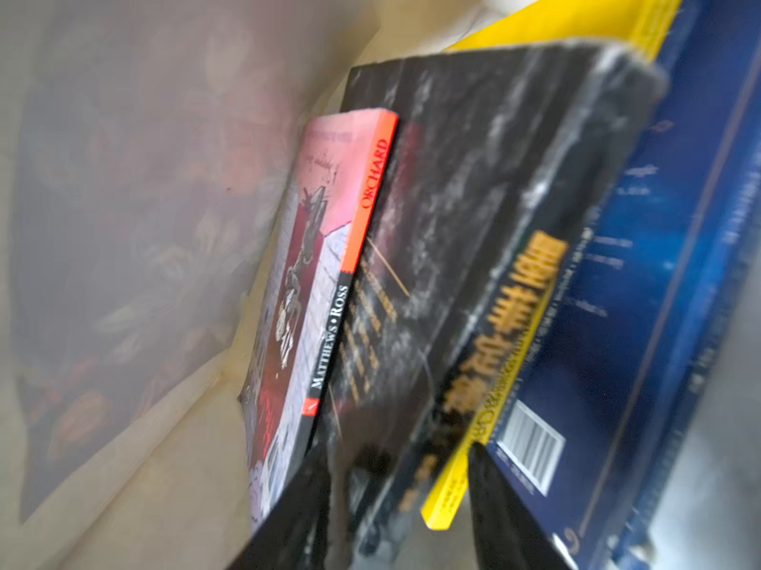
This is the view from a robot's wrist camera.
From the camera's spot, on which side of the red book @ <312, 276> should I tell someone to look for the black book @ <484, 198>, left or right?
right

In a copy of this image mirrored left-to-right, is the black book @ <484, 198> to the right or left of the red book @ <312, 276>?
left

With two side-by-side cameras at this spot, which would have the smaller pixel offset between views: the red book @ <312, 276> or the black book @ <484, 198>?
the red book

